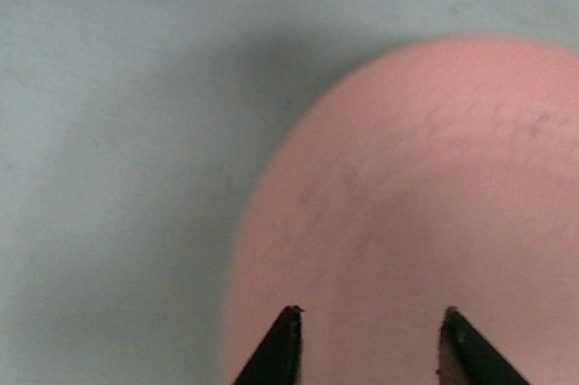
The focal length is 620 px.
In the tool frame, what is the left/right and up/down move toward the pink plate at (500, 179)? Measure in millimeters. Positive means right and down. [67, 48]
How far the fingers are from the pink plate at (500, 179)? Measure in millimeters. 151
